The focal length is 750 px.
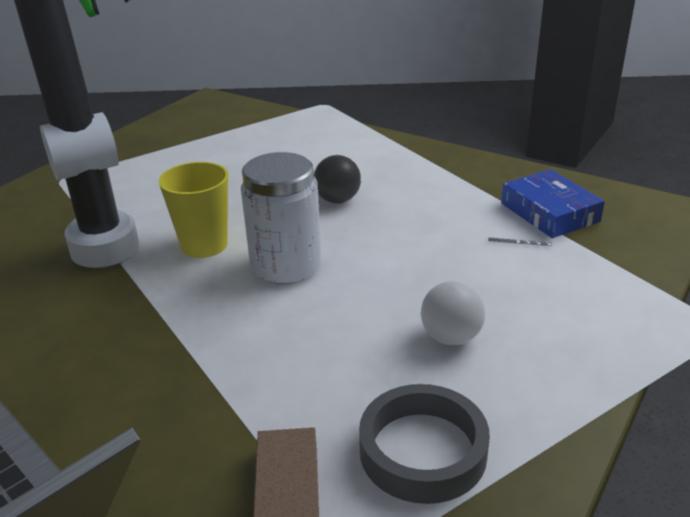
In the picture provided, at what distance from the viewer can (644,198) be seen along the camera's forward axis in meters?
0.874

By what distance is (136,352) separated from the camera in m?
0.672

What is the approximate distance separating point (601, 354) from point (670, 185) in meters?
1.837

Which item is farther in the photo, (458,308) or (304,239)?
(304,239)

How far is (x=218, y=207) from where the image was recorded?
767mm

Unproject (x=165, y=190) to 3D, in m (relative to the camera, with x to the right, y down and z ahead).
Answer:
(-0.181, -0.068, 0.750)

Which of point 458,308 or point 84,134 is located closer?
point 458,308

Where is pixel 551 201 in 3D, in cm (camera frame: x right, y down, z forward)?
(22.7, -6.3, 81.9)

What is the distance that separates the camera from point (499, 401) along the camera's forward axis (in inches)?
23.89

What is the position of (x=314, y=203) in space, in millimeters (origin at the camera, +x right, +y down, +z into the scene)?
(-30, -53, 719)

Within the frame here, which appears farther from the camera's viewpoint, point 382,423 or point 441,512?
point 382,423

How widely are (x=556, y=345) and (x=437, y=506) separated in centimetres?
20.8

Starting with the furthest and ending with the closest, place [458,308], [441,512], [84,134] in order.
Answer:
[84,134]
[458,308]
[441,512]

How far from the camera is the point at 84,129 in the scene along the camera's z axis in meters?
0.721

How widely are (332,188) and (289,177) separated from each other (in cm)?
16.2

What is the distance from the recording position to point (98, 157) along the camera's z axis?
73.0cm

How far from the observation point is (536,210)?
2.675ft

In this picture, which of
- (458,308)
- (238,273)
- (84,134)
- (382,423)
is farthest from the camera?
(238,273)

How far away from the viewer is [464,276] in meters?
0.754

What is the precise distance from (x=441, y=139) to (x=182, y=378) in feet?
6.880

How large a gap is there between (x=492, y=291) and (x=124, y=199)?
46.2 centimetres

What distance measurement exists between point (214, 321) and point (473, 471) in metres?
0.294

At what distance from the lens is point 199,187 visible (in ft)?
2.658
